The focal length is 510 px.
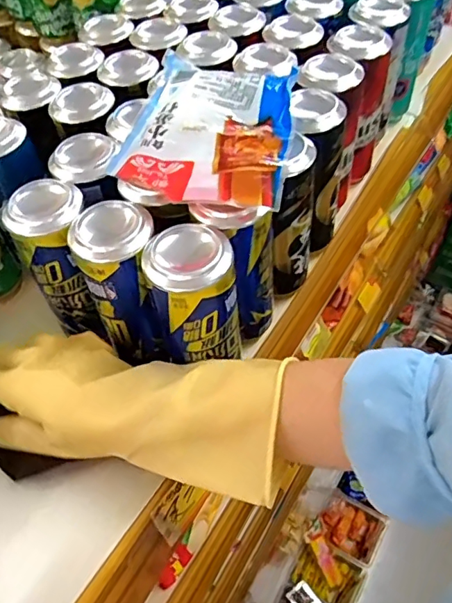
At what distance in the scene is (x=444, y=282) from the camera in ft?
6.60

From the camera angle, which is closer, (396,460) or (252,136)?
(396,460)

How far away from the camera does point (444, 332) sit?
198.2 cm

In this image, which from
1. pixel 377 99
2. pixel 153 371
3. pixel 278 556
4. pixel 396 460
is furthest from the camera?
pixel 278 556

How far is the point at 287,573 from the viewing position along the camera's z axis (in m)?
1.44

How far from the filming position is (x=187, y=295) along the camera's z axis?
34.1cm

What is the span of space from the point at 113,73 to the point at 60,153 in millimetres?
141

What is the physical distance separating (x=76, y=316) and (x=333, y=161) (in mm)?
270

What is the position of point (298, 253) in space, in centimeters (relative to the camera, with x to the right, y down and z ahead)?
(6.7, -4.4, 47.3)

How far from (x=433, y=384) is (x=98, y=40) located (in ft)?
1.67

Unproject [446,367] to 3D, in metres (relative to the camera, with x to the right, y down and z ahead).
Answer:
(0.130, 0.039, 0.300)

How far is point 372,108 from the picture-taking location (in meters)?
0.54

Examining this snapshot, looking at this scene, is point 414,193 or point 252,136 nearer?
point 252,136

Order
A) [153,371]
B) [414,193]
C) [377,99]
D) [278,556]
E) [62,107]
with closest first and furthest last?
1. [153,371]
2. [62,107]
3. [377,99]
4. [414,193]
5. [278,556]

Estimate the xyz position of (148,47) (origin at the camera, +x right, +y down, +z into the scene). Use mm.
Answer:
(-83, -269, 548)

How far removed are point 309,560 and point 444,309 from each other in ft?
3.71

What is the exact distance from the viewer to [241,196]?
1.150 feet

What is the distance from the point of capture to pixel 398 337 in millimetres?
1932

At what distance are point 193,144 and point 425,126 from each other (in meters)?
0.46

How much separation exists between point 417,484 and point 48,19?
67.7 cm

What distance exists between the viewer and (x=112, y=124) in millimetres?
452

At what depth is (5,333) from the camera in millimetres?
563

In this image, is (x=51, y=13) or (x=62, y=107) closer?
(x=62, y=107)
